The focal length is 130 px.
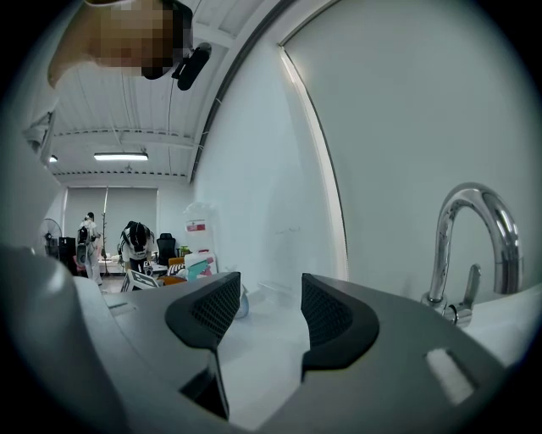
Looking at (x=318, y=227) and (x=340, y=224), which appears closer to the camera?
(x=318, y=227)

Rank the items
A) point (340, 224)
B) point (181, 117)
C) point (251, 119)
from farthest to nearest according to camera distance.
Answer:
point (181, 117) → point (251, 119) → point (340, 224)

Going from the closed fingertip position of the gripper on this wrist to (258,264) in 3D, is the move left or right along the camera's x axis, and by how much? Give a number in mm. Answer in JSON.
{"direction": "left", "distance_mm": 52}

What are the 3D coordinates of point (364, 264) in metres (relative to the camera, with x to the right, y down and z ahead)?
(0.300, 0.166, 0.346)

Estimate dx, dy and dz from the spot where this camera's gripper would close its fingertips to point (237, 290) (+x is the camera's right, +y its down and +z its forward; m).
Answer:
(-0.021, 0.010, -0.013)

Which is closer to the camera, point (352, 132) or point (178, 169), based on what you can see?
point (352, 132)

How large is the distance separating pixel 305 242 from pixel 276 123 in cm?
45.5

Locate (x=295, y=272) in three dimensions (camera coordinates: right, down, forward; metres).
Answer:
(0.072, 0.186, 0.374)

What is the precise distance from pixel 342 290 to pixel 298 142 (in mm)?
411

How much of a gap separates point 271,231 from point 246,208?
0.713 feet

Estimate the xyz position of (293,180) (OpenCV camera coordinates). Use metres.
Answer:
(0.066, -0.101, 0.384)

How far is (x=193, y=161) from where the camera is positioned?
2.436m

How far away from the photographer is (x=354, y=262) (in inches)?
14.59

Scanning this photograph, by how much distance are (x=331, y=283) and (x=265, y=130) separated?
0.603m

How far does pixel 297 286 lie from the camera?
362 mm

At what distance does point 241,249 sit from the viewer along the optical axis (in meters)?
0.674

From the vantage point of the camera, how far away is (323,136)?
45.8 centimetres

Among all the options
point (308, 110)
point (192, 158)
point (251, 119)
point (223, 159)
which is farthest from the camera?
point (192, 158)

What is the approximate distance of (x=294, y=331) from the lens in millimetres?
231

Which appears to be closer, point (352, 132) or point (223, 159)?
point (352, 132)

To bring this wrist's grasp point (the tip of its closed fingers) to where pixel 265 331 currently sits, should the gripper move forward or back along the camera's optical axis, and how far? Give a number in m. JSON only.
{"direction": "forward", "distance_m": 0.136}

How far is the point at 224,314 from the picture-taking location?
73 millimetres

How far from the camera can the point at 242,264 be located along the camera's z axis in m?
0.675

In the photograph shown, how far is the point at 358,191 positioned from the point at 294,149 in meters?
0.249

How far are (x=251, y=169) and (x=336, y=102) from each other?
1.582ft

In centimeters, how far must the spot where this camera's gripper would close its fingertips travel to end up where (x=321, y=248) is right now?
28.3

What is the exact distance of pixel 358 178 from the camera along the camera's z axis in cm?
36.8
